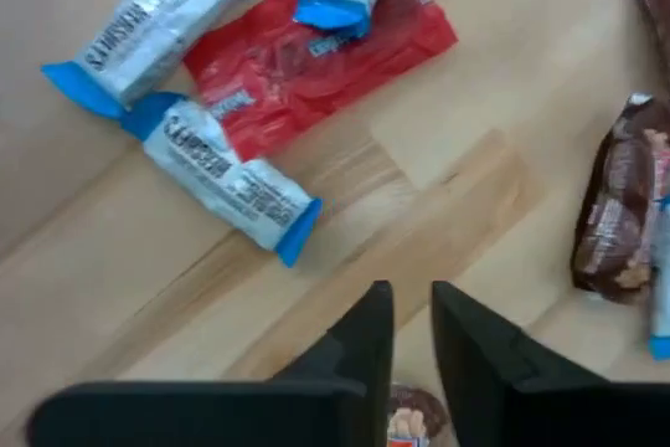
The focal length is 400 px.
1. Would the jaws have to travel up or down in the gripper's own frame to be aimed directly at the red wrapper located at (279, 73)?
Move the gripper up.
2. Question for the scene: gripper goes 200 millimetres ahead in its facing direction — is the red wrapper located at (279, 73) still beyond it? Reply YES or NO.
NO
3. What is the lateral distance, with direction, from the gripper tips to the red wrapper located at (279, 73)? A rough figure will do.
5 centimetres to the left, more or less.
